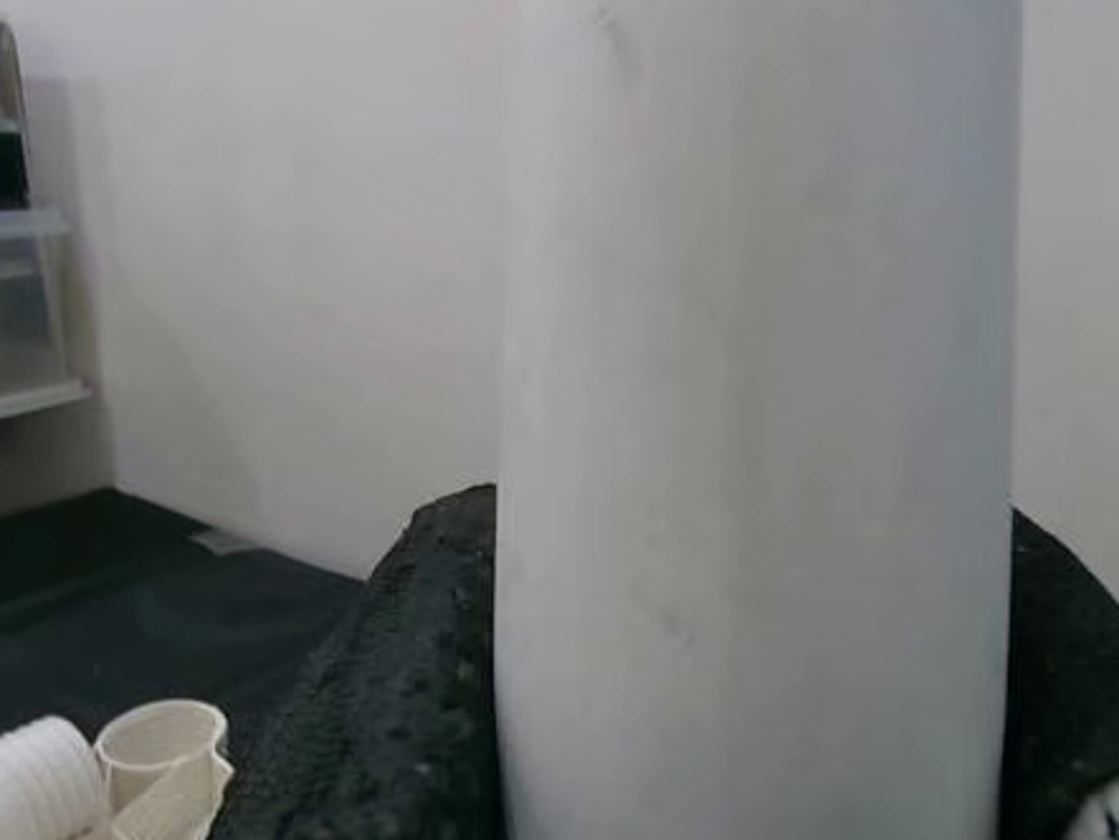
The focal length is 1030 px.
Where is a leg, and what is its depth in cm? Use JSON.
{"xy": [758, 433], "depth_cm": 5.7}
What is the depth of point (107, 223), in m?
0.788
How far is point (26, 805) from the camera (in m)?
0.366
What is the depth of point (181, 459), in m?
0.802
